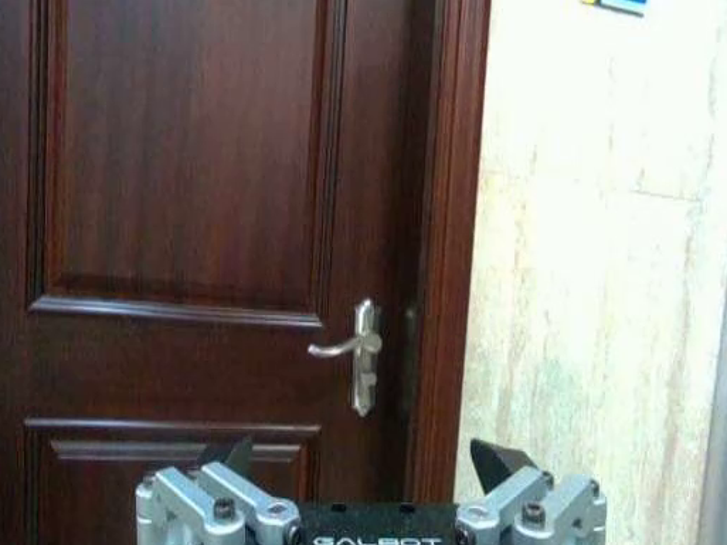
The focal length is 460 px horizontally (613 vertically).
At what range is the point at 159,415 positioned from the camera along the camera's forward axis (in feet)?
2.246

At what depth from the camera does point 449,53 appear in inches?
26.31

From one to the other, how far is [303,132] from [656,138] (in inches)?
22.77

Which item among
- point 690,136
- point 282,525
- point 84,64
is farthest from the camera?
point 690,136

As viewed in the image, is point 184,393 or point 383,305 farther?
point 383,305

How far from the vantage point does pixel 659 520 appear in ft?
2.639

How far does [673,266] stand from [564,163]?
247 millimetres

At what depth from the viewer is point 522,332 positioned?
72.7cm

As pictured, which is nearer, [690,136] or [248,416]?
[248,416]

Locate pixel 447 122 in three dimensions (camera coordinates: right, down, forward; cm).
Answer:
(12.0, -16.1, 67.1)

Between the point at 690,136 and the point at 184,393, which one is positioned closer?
the point at 184,393

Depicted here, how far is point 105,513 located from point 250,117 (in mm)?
510

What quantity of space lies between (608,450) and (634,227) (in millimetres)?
280

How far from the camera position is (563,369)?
0.748 meters

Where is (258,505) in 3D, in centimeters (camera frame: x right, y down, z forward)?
(-3.0, 5.1, 12.9)

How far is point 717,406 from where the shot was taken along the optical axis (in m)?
0.821

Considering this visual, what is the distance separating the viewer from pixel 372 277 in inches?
30.14

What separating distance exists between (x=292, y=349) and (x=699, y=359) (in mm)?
703

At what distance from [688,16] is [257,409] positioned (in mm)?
852

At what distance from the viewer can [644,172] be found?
774 millimetres

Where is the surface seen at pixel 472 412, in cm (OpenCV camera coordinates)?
(16.8, 16.2, 71.0)

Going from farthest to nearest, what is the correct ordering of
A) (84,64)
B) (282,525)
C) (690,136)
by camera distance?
1. (690,136)
2. (84,64)
3. (282,525)

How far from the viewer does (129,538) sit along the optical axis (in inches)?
26.64
